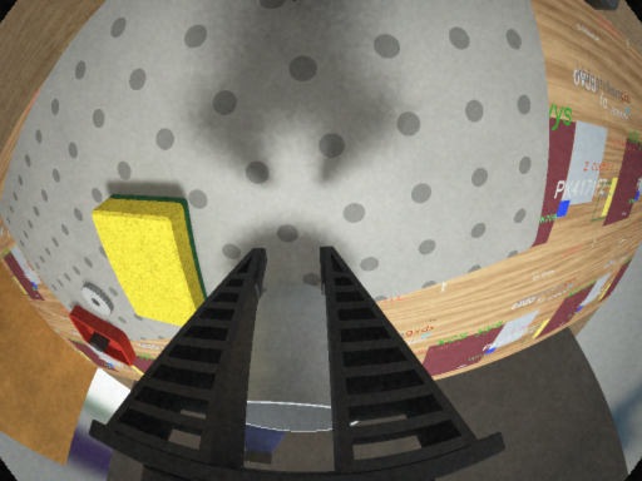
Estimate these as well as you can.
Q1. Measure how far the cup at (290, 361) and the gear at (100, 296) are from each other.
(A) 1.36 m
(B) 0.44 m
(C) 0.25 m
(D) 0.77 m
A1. C

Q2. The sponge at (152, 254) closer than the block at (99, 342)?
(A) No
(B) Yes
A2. B

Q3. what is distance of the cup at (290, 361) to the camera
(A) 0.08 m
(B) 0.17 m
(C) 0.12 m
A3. C

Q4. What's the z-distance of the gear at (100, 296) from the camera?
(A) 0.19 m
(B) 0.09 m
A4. A

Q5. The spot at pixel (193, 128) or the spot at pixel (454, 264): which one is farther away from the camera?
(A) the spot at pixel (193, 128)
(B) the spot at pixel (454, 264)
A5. B

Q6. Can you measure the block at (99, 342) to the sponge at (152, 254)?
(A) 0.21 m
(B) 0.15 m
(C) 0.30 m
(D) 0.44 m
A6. C

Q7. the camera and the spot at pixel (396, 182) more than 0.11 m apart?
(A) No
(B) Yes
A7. B

